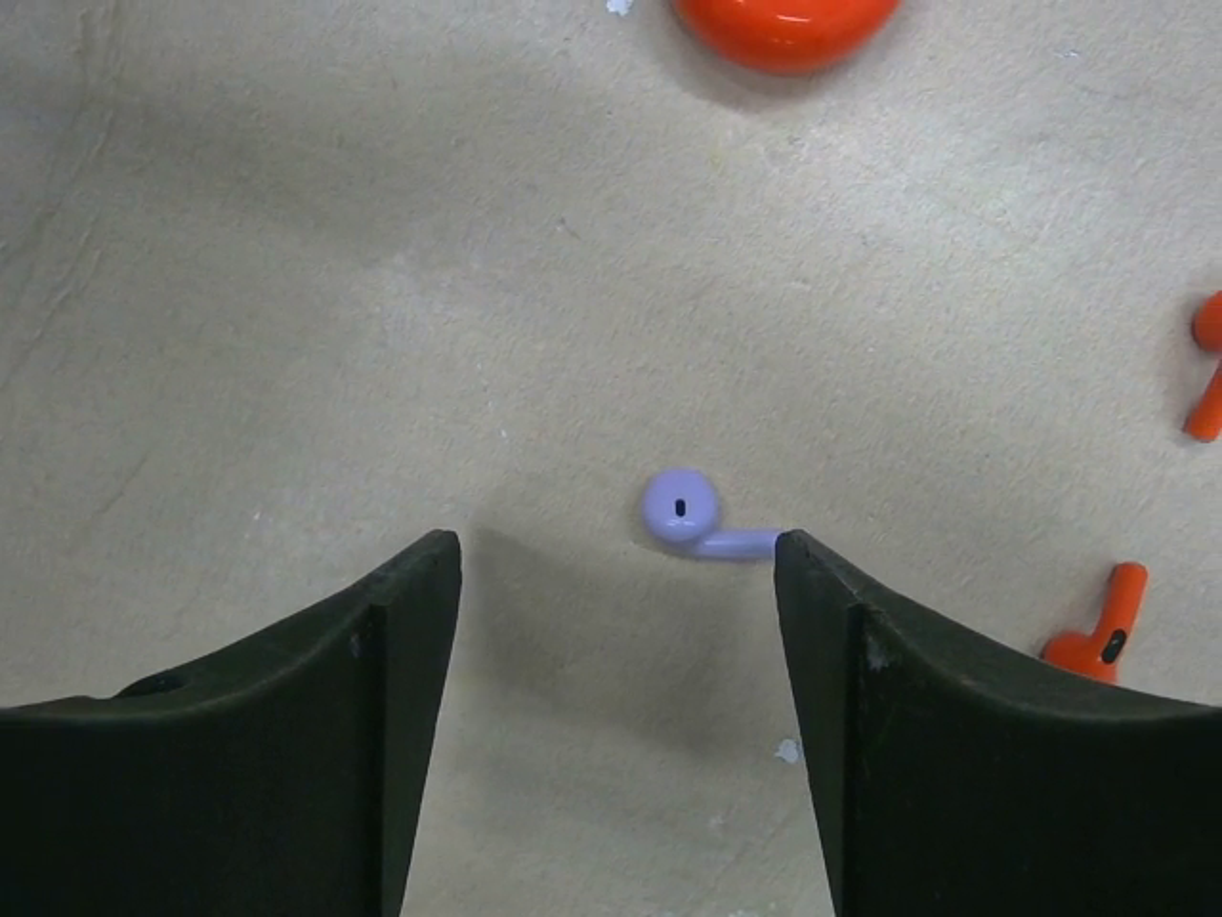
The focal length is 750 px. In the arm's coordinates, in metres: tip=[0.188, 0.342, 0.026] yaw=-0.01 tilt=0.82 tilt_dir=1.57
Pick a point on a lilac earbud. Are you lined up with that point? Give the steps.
Lilac earbud: pixel (680, 511)
Spot straight below the gripper: (618, 536)
Gap right in the image ≈ 0.013 m
Gap up in the image ≈ 0.007 m
Image right, in the arm's axes = (cos(yaw), sin(yaw)) = (cos(-0.01), sin(-0.01)) = (1.000, -0.010)
Image up, in the arm's axes = (-sin(yaw), cos(yaw)) = (0.010, 1.000)
Move = gap right × image right + gap up × image up = 0.013 × (1.000, -0.010) + 0.007 × (0.010, 1.000) = (0.013, 0.007) m
New position = tip + move = (0.188, 0.342) + (0.013, 0.007) = (0.201, 0.349) m
Length of the move = √(0.013² + 0.007²) = 0.015 m
Lined up (within 0.02 m)? 0.015 < 0.02, so yes
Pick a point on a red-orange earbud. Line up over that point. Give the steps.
Red-orange earbud: pixel (1089, 654)
Spot straight below the gripper: (618, 536)
Gap right in the image ≈ 0.099 m
Gap up in the image ≈ -0.024 m
Image right, in the arm's axes = (cos(yaw), sin(yaw)) = (cos(-0.01), sin(-0.01)) = (1.000, -0.010)
Image up, in the arm's axes = (-sin(yaw), cos(yaw)) = (0.010, 1.000)
Move = gap right × image right + gap up × image up = 0.099 × (1.000, -0.010) + (-0.024) × (0.010, 1.000) = (0.099, -0.025) m
New position = tip + move = (0.188, 0.342) + (0.099, -0.025) = (0.287, 0.317) m
Length of the move = √(0.099² + (-0.025)²) = 0.102 m
Lined up before the move (within 0.02 m)? 0.102 ≥ 0.02, so no
